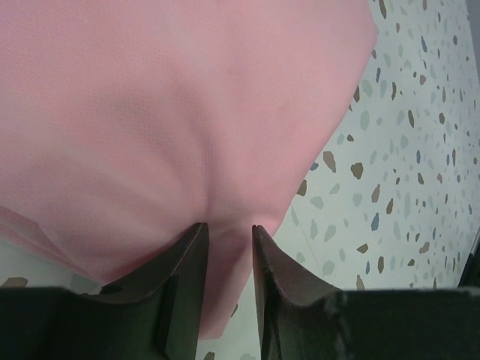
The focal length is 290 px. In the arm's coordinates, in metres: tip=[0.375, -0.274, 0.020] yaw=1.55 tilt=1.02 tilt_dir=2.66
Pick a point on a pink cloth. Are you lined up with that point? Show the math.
Pink cloth: at (157, 116)
Where the gripper would land if it went straight down: (223, 229)
Error right in the image ≈ -0.038 m
Error up in the image ≈ 0.052 m
Image right, in the arm's axes = (cos(yaw), sin(yaw)) = (cos(1.55), sin(1.55)) = (0.021, 1.000)
Image up, in the arm's axes = (-sin(yaw), cos(yaw)) = (-1.000, 0.021)
Move = error right × image right + error up × image up = -0.038 × (0.021, 1.000) + 0.052 × (-1.000, 0.021) = (-0.053, -0.037) m
New position = tip + move = (0.375, -0.274) + (-0.053, -0.037) = (0.322, -0.311) m
Length of the move = √((-0.053)² + (-0.037)²) = 0.065 m
Lined up (within 0.02 m)? 0.065 ≥ 0.02, so no
